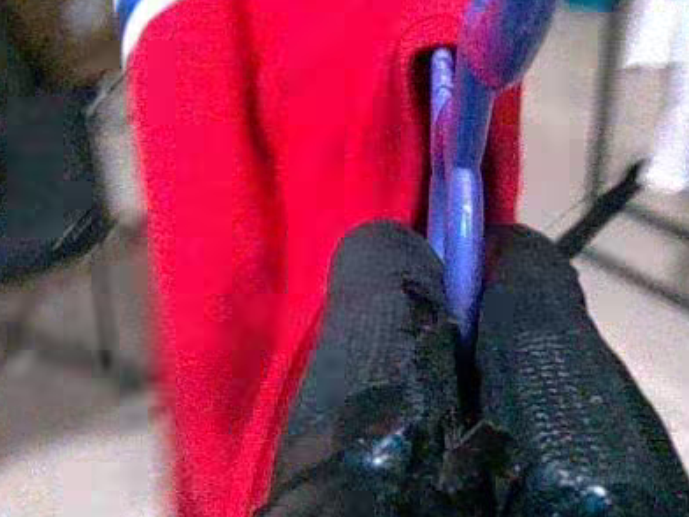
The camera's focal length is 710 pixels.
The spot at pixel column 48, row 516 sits 37.1 inches from the camera.
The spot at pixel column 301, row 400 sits 2.6 inches from the camera.
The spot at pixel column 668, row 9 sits 27.6 inches from the camera.
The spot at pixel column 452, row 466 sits 2.4 inches from the camera.
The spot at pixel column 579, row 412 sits 2.4 inches from the camera.
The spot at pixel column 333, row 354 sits 2.7 inches from the camera.
